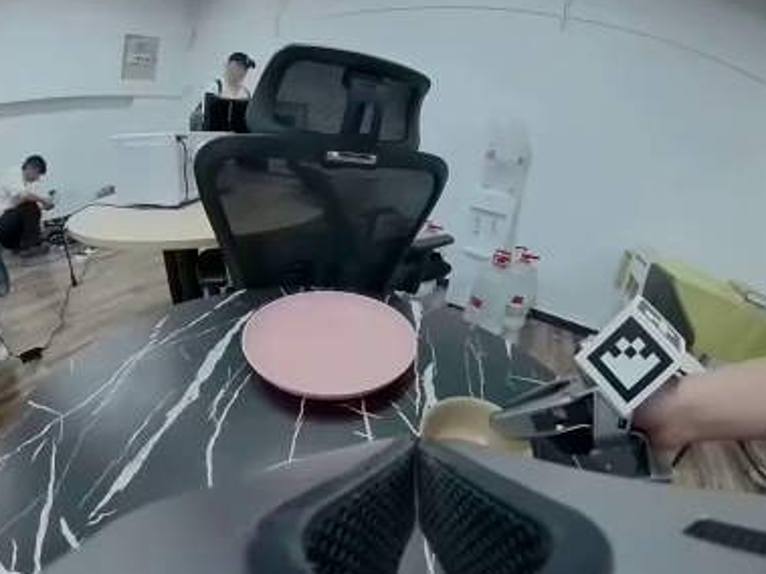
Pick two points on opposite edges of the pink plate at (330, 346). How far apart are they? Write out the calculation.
True size ~ 24.1 cm
Edge pixels: (243, 346), (417, 346)
Apparent size = 417 - 243 = 174 px
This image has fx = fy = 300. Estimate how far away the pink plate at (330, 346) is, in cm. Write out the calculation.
Depth = focal length * true size / apparent size = 300 * 24.1 / 174 = 41.6 cm
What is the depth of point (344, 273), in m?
0.76
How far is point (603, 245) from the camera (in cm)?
185.4
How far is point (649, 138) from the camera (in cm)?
150.8
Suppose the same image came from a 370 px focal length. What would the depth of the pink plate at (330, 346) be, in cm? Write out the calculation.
Depth = focal length * true size / apparent size = 370 * 24.1 / 174 = 51.2 cm
